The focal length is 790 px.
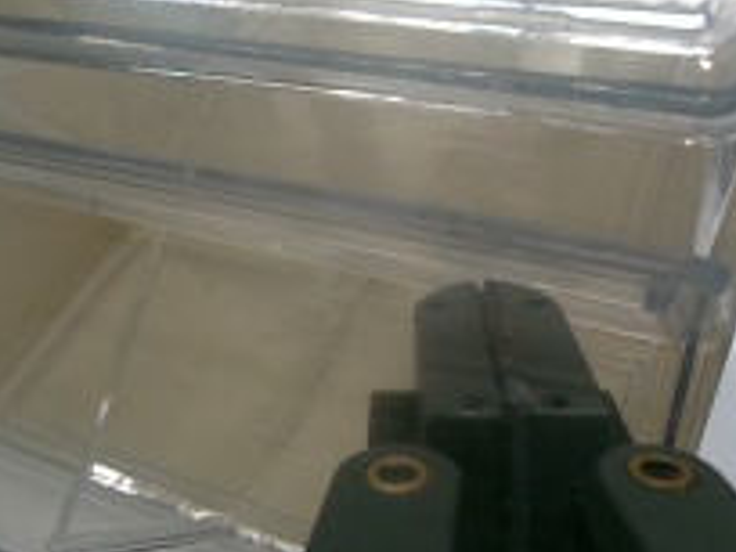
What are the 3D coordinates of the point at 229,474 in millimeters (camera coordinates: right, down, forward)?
(-49, 71, 278)

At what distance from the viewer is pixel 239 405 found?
0.970ft

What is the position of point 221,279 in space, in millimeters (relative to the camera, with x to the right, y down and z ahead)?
(-62, 2, 340)

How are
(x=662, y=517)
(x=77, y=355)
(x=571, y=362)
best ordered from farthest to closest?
(x=77, y=355), (x=571, y=362), (x=662, y=517)

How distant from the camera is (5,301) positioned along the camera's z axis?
0.32m

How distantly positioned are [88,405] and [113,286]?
0.196 feet

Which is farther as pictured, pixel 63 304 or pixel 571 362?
pixel 63 304

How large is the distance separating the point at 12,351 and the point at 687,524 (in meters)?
0.32

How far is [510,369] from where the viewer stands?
0.09 metres

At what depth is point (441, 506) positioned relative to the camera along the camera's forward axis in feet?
0.22

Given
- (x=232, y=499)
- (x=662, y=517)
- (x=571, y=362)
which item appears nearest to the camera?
(x=662, y=517)

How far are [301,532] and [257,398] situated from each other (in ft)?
0.19

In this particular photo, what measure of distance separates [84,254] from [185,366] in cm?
7.9

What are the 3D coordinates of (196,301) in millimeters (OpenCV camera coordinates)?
(-72, 11, 335)

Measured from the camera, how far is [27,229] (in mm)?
325

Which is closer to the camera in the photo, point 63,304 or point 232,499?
point 232,499

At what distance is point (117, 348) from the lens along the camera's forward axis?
1.071 feet

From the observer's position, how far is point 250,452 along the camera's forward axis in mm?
282

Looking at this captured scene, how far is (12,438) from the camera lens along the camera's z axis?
31.0 cm

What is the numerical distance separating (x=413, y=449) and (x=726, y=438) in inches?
8.71

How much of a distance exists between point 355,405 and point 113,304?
0.12 meters

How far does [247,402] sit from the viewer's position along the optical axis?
296mm
